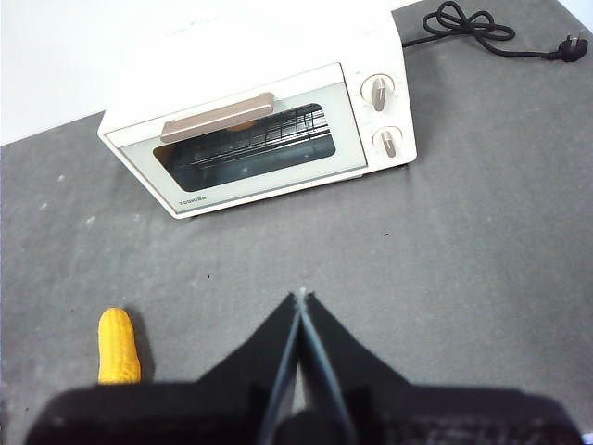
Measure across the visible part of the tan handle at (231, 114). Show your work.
Physical span ≈ 12.9 cm
Edges: (161, 135), (272, 102)
Apparent span = √((272 − 161)² + (135 − 102)²) = 116 px
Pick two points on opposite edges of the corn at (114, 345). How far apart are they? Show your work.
Physical span ≈ 4.1 cm
Edges: (99, 345), (134, 345)
Apparent span = 134 − 99 = 35 px
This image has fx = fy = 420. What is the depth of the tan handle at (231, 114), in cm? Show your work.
Distance from the camera = focal length × physical span / apparent span = 420 × 12.9 / 116 = 46.7 cm
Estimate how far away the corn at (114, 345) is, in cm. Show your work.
Distance from the camera = focal length × physical span / apparent span = 420 × 4.1 / 35 = 49.2 cm
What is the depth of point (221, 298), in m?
0.544
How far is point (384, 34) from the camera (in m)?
0.425
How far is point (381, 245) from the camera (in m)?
0.523
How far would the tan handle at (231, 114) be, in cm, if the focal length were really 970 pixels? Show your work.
Distance from the camera = focal length × physical span / apparent span = 970 × 12.9 / 116 = 107.9 cm
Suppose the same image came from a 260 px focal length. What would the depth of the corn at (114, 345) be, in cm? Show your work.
Distance from the camera = focal length × physical span / apparent span = 260 × 4.1 / 35 = 30.5 cm
